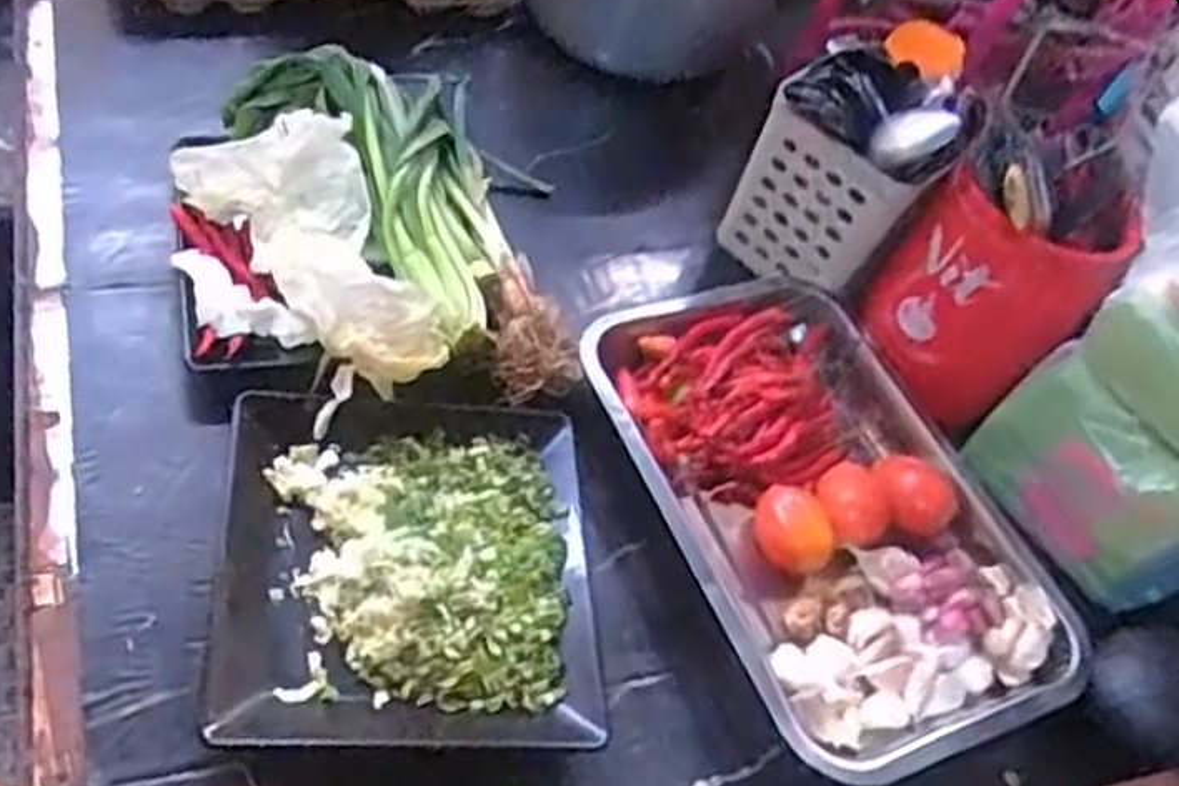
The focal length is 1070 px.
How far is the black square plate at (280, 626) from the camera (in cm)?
56.8
